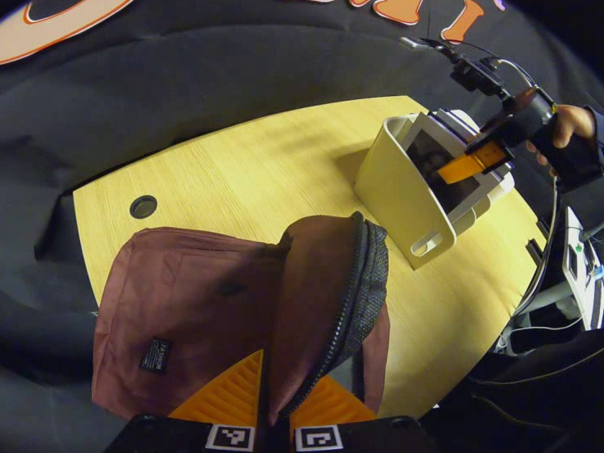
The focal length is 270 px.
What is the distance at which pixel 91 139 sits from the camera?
0.958 feet

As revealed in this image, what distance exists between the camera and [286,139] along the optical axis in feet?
1.80

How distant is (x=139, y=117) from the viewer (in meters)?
0.33

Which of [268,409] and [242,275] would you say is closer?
[268,409]

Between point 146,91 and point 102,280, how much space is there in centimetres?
34.4

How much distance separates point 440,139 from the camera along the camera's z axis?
0.32 meters

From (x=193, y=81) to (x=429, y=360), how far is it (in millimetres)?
648

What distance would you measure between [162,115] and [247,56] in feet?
0.60

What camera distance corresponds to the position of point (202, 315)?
27.4cm

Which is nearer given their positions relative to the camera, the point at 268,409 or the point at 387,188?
the point at 268,409

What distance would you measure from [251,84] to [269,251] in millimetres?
344

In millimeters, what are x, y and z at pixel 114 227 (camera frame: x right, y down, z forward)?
(-326, -6, 370)

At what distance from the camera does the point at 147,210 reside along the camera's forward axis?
0.40 meters

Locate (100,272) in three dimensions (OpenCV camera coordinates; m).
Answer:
(-0.325, 0.078, 0.323)

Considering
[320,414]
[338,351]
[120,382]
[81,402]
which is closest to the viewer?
[320,414]

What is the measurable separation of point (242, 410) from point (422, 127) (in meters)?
0.41

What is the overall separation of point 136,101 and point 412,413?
719mm

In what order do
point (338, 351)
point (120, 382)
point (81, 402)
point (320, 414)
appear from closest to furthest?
1. point (320, 414)
2. point (338, 351)
3. point (120, 382)
4. point (81, 402)

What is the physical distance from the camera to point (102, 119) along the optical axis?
27.2cm

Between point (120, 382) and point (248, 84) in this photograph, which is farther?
point (248, 84)

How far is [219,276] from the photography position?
306mm

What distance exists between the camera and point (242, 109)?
47.7 centimetres

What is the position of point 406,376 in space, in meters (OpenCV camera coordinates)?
(0.185, 0.270, 0.336)
